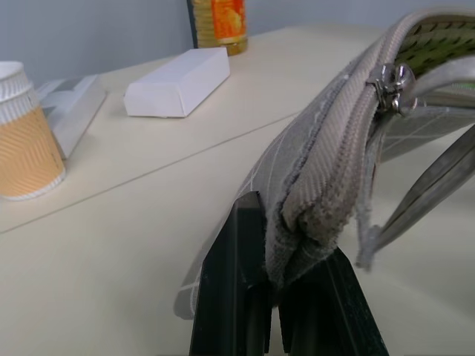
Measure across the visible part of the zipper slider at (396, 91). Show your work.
True span ≈ 1.2 cm
Edge pixels: (384, 65), (406, 113)
Apparent span = √((406 - 384)² + (113 - 65)²) = 53 px
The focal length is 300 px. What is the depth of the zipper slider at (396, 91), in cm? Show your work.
Distance = focal length · true span / apparent span = 300 · 1.2 / 53 = 6.8 cm
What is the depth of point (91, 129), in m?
0.35
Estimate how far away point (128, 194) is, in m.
0.24
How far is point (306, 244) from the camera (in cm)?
6.0
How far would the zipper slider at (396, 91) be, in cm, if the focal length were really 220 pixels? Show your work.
Distance = focal length · true span / apparent span = 220 · 1.2 / 53 = 5.0 cm
